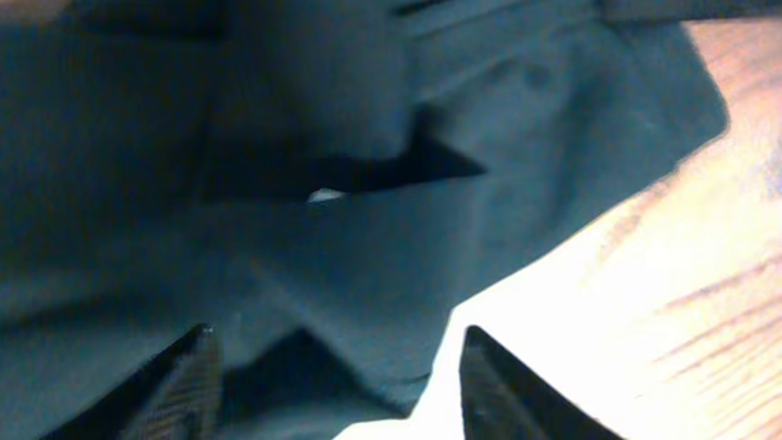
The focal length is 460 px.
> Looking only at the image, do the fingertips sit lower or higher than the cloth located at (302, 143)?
lower
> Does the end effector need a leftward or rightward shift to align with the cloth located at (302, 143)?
left
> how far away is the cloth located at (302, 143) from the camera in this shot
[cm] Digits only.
18.8
